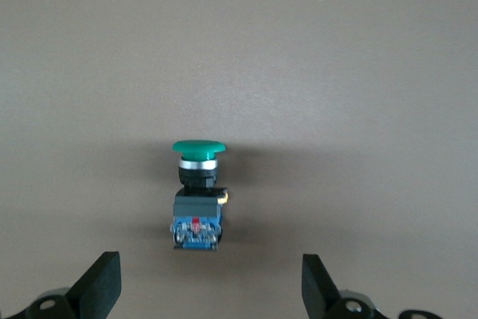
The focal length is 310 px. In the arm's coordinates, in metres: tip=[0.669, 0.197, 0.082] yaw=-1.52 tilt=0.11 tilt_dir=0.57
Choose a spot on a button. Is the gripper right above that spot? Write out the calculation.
Button: pixel (198, 197)
Where the gripper would land: (224, 228)
Gap right in the picture ≈ -0.017 m
Gap up in the picture ≈ 0.025 m
Picture right, in the arm's axes = (cos(yaw), sin(yaw)) = (cos(-1.52), sin(-1.52)) = (0.051, -0.999)
Picture up, in the arm's axes = (-sin(yaw), cos(yaw)) = (0.999, 0.051)
Move = gap right * picture right + gap up * picture up = -0.017 * (0.051, -0.999) + 0.025 * (0.999, 0.051) = (0.024, 0.018) m
New position = tip + move = (0.669, 0.197) + (0.024, 0.018) = (0.693, 0.215) m
Length of the move = sqrt(0.024^2 + 0.018^2) = 0.030 m
Lined up (within 0.02 m)? 0.030 >= 0.02, so no
